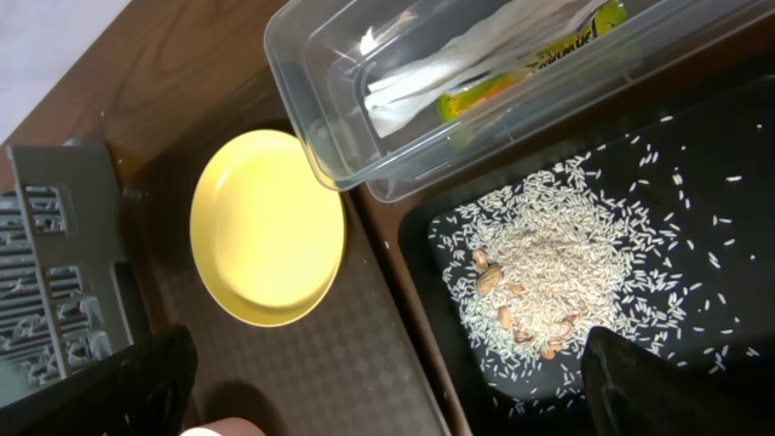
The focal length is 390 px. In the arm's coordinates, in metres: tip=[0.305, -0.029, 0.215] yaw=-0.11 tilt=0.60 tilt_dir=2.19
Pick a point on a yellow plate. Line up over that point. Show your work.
Yellow plate: pixel (268, 217)
Where the gripper would land: (505, 265)
Gap right in the picture ≈ -0.225 m
Gap up in the picture ≈ 0.034 m
Picture right, in the arm's axes = (cos(yaw), sin(yaw)) = (cos(-0.11), sin(-0.11)) = (0.994, -0.110)
Picture up, in the arm's axes = (-sin(yaw), cos(yaw)) = (0.110, 0.994)
Move = gap right × picture right + gap up × picture up = -0.225 × (0.994, -0.110) + 0.034 × (0.110, 0.994) = (-0.220, 0.059) m
Goal = tip + move = (0.305, -0.029) + (-0.220, 0.059) = (0.085, 0.030) m
Distance to move = √((-0.220)² + 0.059²) = 0.228 m
Already lined up (within 0.02 m)? 0.228 ≥ 0.02, so no
